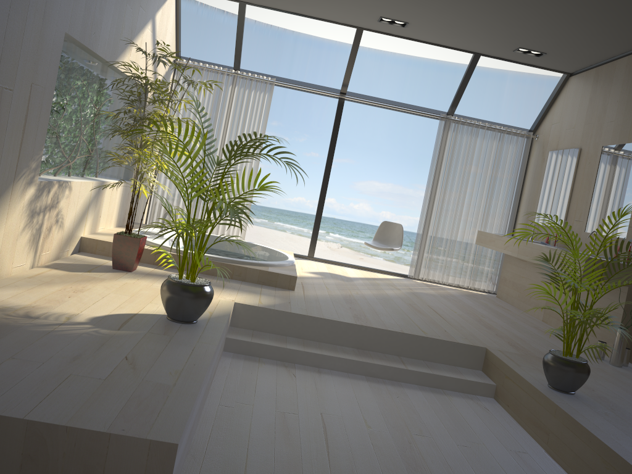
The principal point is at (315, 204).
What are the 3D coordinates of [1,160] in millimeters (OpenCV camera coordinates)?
(-1734, -243, 3012)

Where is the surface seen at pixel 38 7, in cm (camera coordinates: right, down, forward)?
(-157, -111, 309)

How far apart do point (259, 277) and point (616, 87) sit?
12.8 feet

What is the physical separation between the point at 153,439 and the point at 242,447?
70 centimetres

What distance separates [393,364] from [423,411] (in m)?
0.53

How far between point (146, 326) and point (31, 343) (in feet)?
2.08

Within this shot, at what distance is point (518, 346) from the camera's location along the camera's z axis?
419cm

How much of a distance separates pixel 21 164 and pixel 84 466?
2119mm

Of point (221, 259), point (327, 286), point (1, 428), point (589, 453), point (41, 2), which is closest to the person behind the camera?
point (1, 428)

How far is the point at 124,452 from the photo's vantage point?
68.1 inches

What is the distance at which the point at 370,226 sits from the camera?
1710cm

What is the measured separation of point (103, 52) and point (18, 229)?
5.17 ft

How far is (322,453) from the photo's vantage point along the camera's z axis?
2423mm

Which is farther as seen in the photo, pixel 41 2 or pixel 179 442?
pixel 41 2

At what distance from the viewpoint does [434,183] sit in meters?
6.82

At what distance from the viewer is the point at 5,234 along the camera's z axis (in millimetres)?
3225

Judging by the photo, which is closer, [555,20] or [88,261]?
[88,261]

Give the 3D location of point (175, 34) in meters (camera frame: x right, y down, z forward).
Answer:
(-1.63, -1.97, 6.35)

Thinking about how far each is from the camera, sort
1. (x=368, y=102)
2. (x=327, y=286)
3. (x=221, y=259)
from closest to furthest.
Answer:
1. (x=221, y=259)
2. (x=327, y=286)
3. (x=368, y=102)

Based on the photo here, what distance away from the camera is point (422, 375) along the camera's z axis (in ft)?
11.9

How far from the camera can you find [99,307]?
3.05 metres

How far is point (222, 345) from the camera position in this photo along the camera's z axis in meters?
3.32

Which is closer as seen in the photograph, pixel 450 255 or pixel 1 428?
pixel 1 428
